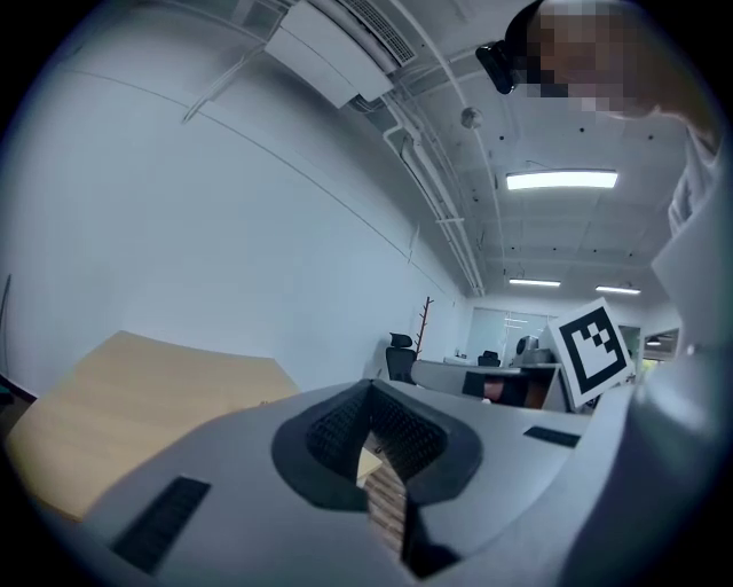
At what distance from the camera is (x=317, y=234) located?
1.284 metres

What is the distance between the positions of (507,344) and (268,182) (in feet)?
19.418

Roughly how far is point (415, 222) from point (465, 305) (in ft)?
12.058

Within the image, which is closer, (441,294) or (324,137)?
(324,137)

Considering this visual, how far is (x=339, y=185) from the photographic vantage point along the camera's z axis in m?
1.371

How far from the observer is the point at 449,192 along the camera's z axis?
5.976ft

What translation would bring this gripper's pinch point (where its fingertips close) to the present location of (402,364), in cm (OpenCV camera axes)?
(39.3, 72.2, 166.3)

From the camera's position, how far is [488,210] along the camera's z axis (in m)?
2.738

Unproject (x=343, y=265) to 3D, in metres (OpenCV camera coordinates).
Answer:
(-0.199, -0.240, 1.490)

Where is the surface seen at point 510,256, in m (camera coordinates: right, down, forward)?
(3.664, -0.928, 3.576)

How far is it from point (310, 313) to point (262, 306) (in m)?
0.374

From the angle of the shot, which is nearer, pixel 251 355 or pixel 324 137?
pixel 251 355

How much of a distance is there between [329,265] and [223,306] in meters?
0.823

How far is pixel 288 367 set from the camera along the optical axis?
1190 millimetres

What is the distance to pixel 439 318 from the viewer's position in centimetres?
325.0

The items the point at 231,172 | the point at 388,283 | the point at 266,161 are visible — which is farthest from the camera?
the point at 388,283

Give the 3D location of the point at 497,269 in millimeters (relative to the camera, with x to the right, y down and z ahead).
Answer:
(3917, -677, 4374)

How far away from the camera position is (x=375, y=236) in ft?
5.753

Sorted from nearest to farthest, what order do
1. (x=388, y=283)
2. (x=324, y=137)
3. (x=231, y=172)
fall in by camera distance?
(x=231, y=172) → (x=324, y=137) → (x=388, y=283)

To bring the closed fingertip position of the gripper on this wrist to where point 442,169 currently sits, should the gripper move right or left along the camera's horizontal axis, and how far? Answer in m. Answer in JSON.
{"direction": "right", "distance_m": 1.001}

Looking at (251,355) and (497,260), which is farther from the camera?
(497,260)

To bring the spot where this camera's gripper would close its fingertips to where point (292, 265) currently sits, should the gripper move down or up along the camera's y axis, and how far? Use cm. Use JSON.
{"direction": "up", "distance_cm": 24.9}

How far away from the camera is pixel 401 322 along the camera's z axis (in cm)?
226.4

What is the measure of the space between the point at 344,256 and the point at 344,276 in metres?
0.183

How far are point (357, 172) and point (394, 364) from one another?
197.8cm

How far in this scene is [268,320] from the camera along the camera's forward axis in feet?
3.521

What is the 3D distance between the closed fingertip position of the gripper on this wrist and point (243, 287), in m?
1.134
